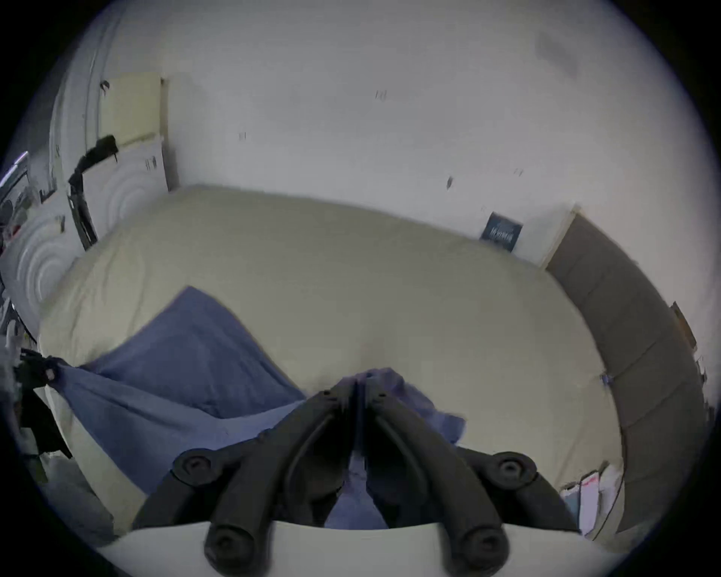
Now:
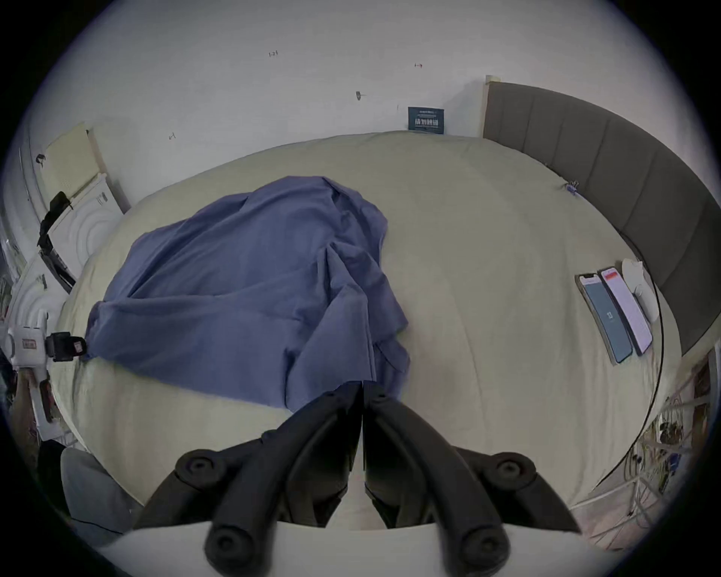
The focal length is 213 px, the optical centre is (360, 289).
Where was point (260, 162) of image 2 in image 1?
[333, 232]
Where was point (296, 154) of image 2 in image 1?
[373, 242]
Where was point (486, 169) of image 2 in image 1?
[544, 344]
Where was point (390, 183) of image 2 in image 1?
[462, 359]
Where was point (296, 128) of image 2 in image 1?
[376, 194]
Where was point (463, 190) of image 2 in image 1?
[518, 384]
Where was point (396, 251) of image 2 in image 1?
hidden
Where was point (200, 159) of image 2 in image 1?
[268, 179]
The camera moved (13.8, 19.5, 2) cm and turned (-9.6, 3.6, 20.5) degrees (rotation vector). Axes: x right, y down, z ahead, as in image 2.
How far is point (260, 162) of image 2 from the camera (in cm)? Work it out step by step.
Match in image 1: (333, 232)
Lens distortion: too large to triangulate
Depth ~ 59.5 cm
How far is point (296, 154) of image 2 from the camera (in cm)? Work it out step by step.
Match in image 1: (373, 242)
Lens distortion: too large to triangulate
Depth ~ 58.9 cm
